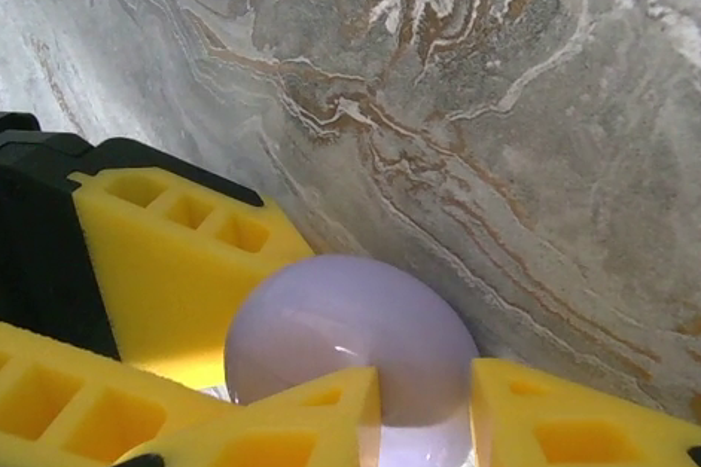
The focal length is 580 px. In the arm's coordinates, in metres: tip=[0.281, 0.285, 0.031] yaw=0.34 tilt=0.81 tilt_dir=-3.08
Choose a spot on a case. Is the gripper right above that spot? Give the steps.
Case: pixel (344, 350)
Spot straight below the gripper: (424, 388)
Offset right in the image ~ -0.011 m
Offset up in the image ~ 0.006 m
Image right, in the arm's axes = (cos(yaw), sin(yaw)) = (cos(0.34), sin(0.34)) = (0.943, 0.333)
Image up, in the arm's axes = (-sin(yaw), cos(yaw)) = (-0.333, 0.943)
Move = offset right * image right + offset up * image up = -0.011 * (0.943, 0.333) + 0.006 * (-0.333, 0.943) = (-0.012, 0.002) m
New position = tip + move = (0.281, 0.285) + (-0.012, 0.002) = (0.269, 0.287) m
Length of the move = sqrt((-0.012)**2 + 0.002**2) = 0.012 m
Lined up (within 0.02 m)? 0.012 < 0.02, so yes
